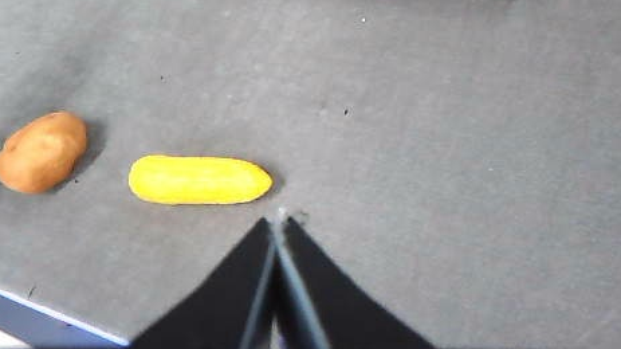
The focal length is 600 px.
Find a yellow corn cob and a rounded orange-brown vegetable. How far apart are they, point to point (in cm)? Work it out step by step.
Yellow corn cob: pixel (158, 177), depth ≈ 53.6 cm
Rounded orange-brown vegetable: pixel (36, 157), depth ≈ 57.8 cm
Difference in the image plane ≈ 12.5 cm
Depth difference = 57.8 - 53.6 = 4.2 cm
Total distance = √(difference in the image plane² + depth difference²) = √(12.5² + 4.2²) = 13.2 cm
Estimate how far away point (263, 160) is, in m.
0.56
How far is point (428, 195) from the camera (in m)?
0.50
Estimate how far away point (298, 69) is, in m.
0.61
